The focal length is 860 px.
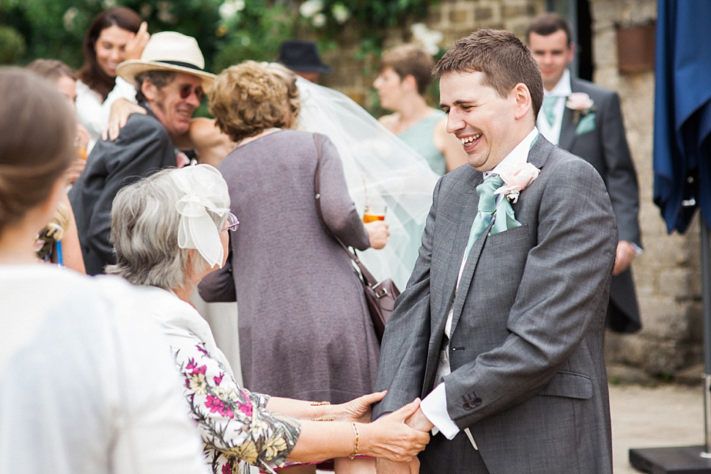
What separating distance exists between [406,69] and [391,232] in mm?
1624

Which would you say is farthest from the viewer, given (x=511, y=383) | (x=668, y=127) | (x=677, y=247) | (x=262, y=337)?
(x=677, y=247)

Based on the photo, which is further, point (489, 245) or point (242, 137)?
point (242, 137)

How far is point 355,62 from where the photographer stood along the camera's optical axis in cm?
814

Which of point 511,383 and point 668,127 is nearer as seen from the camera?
point 511,383

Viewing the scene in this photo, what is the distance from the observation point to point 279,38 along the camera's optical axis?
8320mm

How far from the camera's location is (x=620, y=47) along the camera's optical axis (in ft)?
20.3

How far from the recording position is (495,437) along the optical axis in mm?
2324

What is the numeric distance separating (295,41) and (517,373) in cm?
416

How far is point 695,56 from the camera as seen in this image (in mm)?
3941

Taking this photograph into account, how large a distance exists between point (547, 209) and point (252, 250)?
1427mm

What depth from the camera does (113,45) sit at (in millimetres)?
4898

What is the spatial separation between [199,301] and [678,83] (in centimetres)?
256

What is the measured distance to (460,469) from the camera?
2.42 m

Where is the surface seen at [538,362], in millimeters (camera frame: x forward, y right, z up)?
(2189, 467, -320)

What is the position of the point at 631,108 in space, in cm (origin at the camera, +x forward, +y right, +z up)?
(621, 200, 93)

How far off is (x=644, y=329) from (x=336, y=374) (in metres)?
3.73

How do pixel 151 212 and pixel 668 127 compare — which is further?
pixel 668 127

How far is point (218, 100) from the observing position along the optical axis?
347 centimetres

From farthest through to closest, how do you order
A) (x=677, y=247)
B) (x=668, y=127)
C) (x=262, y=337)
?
(x=677, y=247) > (x=668, y=127) > (x=262, y=337)

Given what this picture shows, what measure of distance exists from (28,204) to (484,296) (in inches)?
53.4

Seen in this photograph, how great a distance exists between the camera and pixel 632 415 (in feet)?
18.1

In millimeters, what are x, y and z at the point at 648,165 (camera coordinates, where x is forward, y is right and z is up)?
(6125, 2091, 508)
